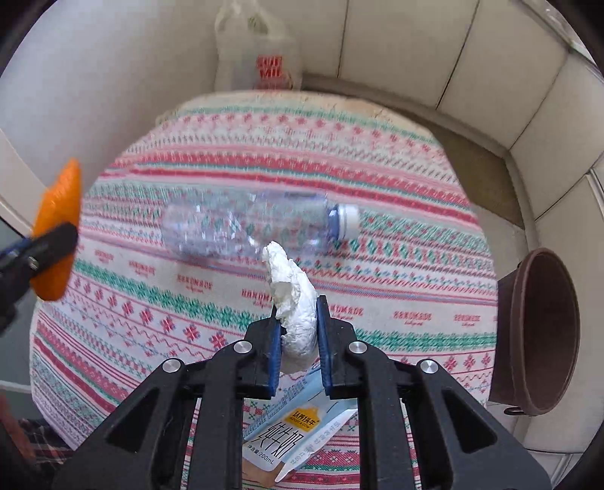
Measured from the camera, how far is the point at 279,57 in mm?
544

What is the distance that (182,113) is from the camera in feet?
1.165

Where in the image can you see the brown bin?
(544, 339)

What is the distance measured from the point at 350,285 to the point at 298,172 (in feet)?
0.501

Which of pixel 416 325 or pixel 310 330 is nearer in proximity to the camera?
pixel 310 330

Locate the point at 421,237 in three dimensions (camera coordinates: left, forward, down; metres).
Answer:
(-0.140, 0.248, -0.010)

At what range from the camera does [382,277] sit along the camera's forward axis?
0.742ft

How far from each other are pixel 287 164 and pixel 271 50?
541 millimetres

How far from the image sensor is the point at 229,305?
0.213 metres

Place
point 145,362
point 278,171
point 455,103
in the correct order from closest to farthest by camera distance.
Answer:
point 145,362, point 278,171, point 455,103

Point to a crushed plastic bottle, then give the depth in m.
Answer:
(248, 225), 0.213 m

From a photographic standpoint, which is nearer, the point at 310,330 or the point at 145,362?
the point at 310,330

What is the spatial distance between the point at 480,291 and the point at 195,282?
12.91 inches

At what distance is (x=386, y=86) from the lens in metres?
0.689

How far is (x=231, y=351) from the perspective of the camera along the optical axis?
7.5cm

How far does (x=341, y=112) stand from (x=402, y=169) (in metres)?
0.151

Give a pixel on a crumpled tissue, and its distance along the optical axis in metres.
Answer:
[295, 301], 0.105 metres

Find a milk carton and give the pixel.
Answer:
(290, 433)

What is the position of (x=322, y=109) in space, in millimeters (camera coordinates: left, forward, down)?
(-35, 347, -232)

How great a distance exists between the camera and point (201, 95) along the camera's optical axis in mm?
581

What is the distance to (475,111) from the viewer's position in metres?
0.605
